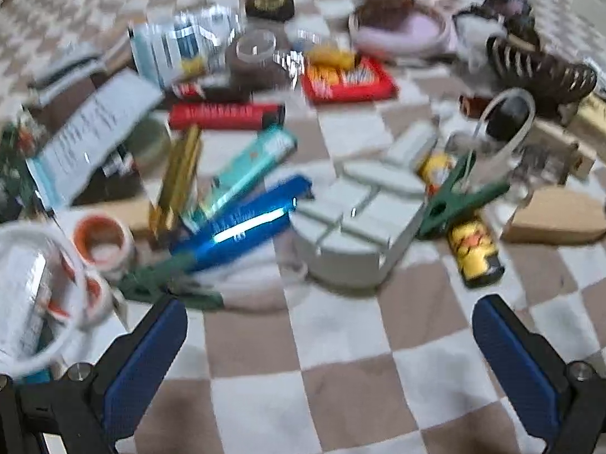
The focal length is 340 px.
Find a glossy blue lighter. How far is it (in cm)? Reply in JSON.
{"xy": [260, 219], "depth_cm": 16.6}
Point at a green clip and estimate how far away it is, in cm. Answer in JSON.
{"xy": [448, 204], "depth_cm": 16.3}
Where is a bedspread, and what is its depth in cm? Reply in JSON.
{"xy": [306, 410], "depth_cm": 11.9}
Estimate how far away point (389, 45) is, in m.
0.250
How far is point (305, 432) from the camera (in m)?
0.114
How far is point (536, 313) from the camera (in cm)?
14.3
